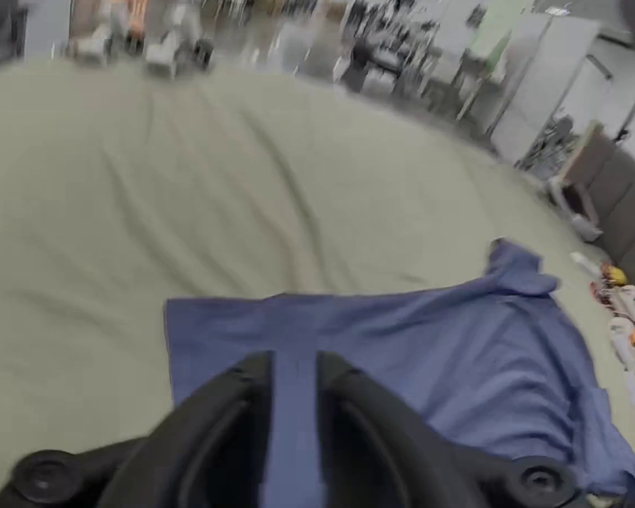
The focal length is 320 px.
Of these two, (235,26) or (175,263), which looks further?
(235,26)

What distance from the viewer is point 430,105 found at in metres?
3.387

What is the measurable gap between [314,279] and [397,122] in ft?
2.241

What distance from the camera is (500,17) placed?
2.841 m

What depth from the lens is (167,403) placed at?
203 millimetres

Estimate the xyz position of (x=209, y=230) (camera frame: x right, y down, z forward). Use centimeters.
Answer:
(-11.7, -2.5, 33.1)

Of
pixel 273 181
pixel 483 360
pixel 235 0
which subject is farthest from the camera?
pixel 235 0

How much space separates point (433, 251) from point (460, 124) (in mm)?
3572

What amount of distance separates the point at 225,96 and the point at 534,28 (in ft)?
13.344

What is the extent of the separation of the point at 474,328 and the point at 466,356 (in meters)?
0.051

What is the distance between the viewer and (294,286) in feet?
1.060

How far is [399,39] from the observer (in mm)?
3474

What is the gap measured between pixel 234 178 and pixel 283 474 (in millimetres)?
346

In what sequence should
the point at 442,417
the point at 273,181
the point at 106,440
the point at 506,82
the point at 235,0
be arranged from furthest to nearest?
the point at 235,0
the point at 506,82
the point at 273,181
the point at 442,417
the point at 106,440

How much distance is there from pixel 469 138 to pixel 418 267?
328.4cm

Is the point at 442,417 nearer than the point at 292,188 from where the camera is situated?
Yes

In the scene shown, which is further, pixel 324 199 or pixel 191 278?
pixel 324 199

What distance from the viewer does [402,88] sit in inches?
137.38

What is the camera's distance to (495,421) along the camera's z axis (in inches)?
11.48

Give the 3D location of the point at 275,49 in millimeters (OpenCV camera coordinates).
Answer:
(-443, -2220, 2952)

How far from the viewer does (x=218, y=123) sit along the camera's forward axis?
1.612 feet

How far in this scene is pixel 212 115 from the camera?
0.505 meters

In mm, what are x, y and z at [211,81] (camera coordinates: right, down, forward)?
(-235, -385, 612)
